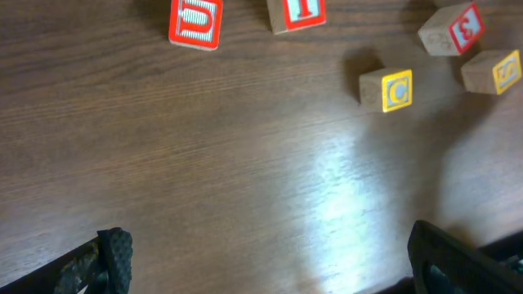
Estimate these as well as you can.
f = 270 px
Q: Is the cube located at <453, 29> situated farther than 0.1 m from the tips of the gripper's fingers, straight-line?
A: yep
Q: Image question: is the cube located at <453, 29> up or down from the block located at <386, 84>?
A: up
Q: In the frame, are the gripper jaws left or right of the block located at <386, 84>?
A: left
